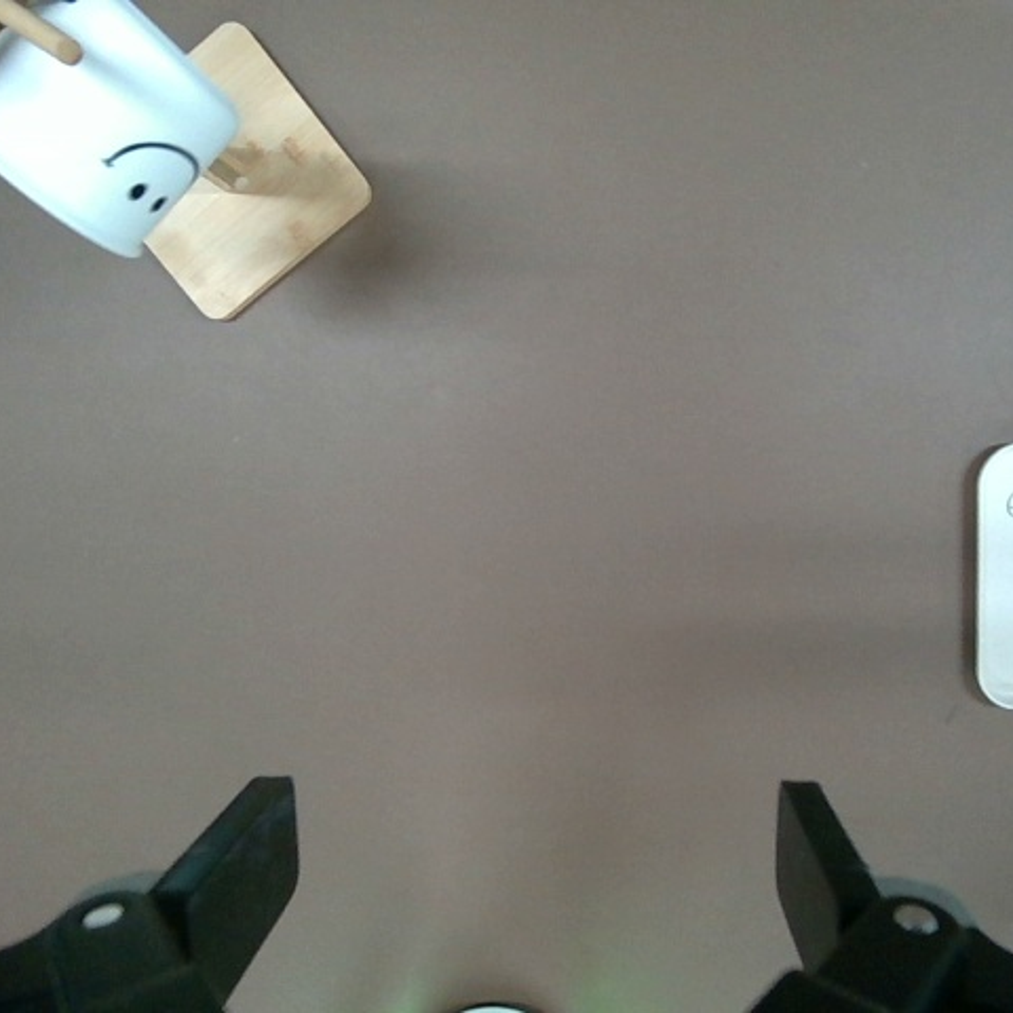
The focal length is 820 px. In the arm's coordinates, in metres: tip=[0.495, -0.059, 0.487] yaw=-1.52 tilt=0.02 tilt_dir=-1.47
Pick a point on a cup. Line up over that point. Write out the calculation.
Cup: pixel (106, 138)
Spot straight below the gripper: (562, 540)
Error right in the picture ≈ -0.177 m
Error up in the picture ≈ 0.204 m
Picture right, in the arm's axes = (cos(yaw), sin(yaw)) = (cos(-1.52), sin(-1.52)) = (0.051, -0.999)
Picture up, in the arm's axes = (-sin(yaw), cos(yaw)) = (0.999, 0.051)
Move = error right × picture right + error up × picture up = -0.177 × (0.051, -0.999) + 0.204 × (0.999, 0.051) = (0.195, 0.187) m
New position = tip + move = (0.495, -0.059) + (0.195, 0.187) = (0.690, 0.128) m
Length of the move = √(0.195² + 0.187²) = 0.270 m
Lined up before the move (within 0.02 m)? 0.270 ≥ 0.02, so no
